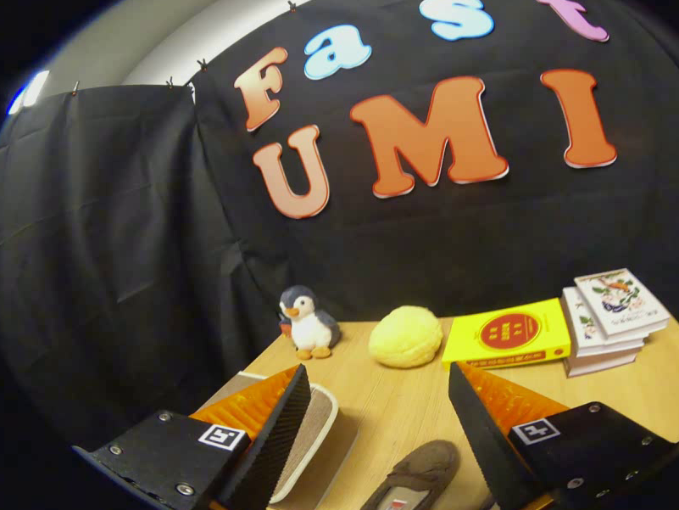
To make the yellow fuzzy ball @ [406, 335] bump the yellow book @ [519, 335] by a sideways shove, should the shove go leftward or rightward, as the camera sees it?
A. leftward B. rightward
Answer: B.
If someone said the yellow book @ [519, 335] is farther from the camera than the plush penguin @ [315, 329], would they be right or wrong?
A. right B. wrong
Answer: B.
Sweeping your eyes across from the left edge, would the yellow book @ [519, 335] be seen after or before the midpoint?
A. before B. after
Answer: B.
